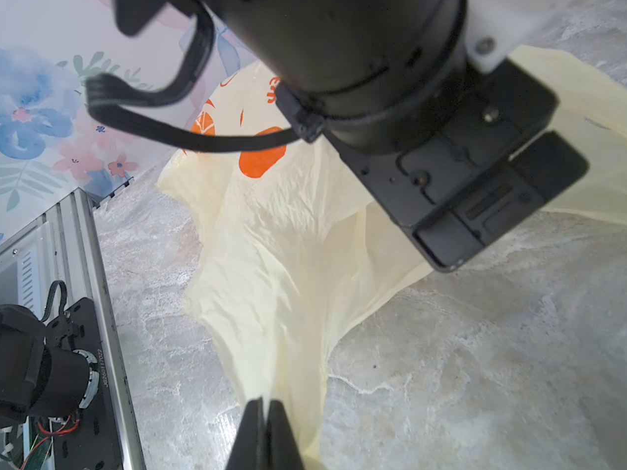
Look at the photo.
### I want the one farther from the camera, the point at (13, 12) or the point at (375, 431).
The point at (13, 12).

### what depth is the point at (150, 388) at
~33.8 cm.

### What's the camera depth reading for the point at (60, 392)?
~30.6 cm.

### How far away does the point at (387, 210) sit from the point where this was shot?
~14.1 cm.

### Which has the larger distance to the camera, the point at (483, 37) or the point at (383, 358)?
The point at (383, 358).

